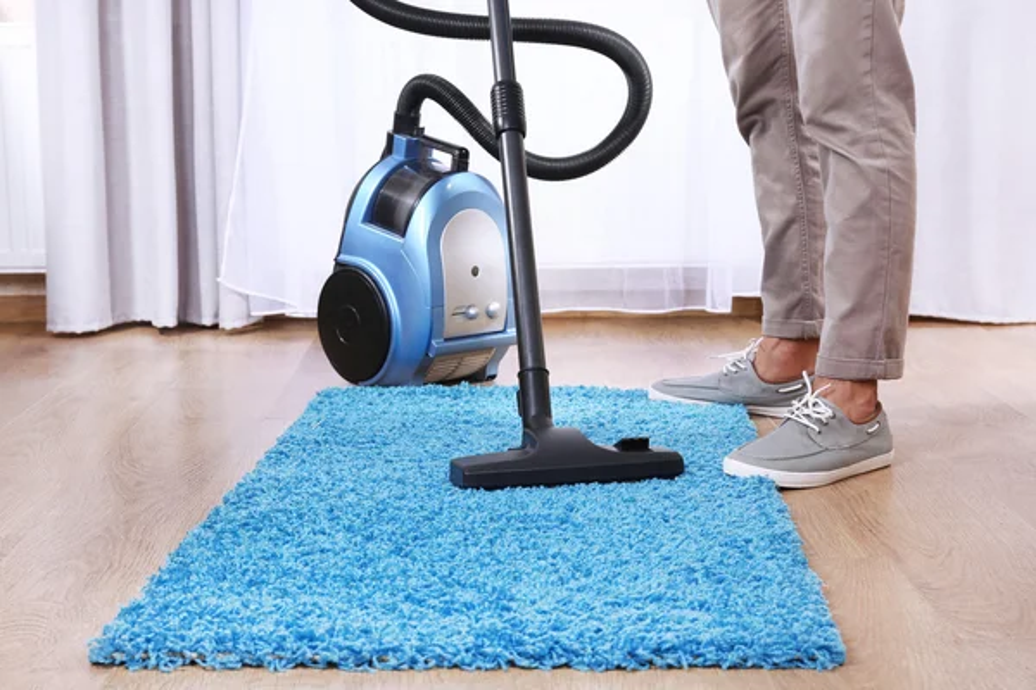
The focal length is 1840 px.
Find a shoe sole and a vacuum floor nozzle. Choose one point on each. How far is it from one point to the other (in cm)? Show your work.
Shoe sole: pixel (808, 476), depth ≈ 214.4 cm
Vacuum floor nozzle: pixel (565, 463), depth ≈ 208.2 cm
Gap across the image ≈ 28.7 cm
Depth gap = 214.4 - 208.2 = 6.2 cm
Straight-line distance = √(gap across the image² + depth gap²) = √(28.7² + 6.2²) = 29.4 cm
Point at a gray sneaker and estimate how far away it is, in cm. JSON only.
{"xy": [815, 447], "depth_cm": 216.8}
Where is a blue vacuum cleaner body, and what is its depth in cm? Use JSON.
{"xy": [420, 273], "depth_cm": 261.0}
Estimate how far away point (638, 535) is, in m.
1.911
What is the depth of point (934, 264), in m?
3.470
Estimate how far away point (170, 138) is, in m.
3.297
